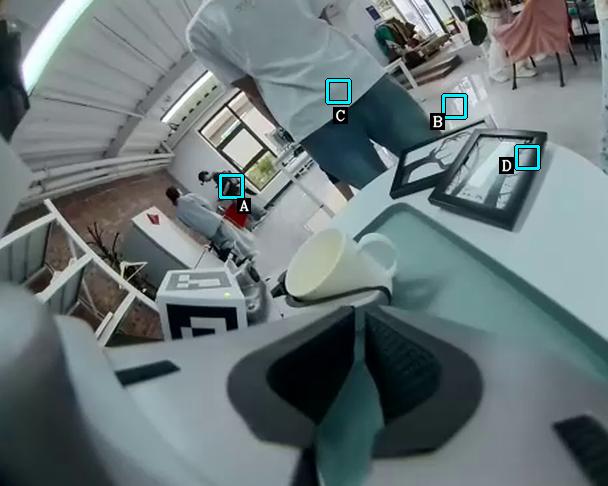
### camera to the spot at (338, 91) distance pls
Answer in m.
About 0.42 m from the camera.

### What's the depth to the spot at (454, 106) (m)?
About 1.38 m.

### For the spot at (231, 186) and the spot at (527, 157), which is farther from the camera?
I think the spot at (231, 186).

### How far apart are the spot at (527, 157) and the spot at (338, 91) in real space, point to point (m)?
It's about 0.46 m.

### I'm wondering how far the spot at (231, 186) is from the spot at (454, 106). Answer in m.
Around 3.84 m, point to point.

